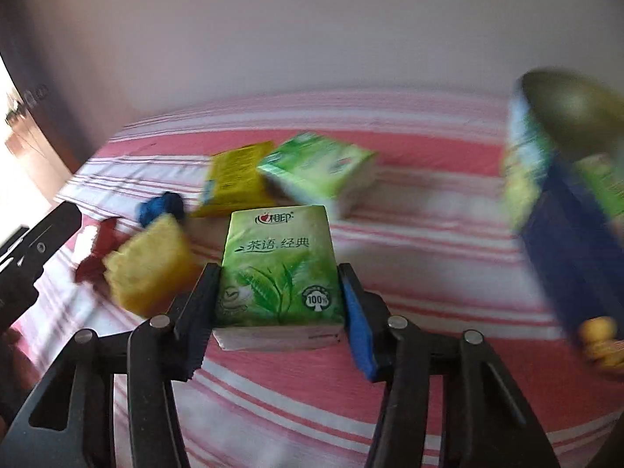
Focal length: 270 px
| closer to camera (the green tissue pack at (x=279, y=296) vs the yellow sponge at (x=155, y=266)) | green tissue pack |
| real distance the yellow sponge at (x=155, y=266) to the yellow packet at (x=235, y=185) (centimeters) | 8.3 |
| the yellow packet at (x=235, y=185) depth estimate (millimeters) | 202 |
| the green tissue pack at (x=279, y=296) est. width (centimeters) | 4.7 |
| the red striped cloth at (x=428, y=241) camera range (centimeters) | 13.9 |
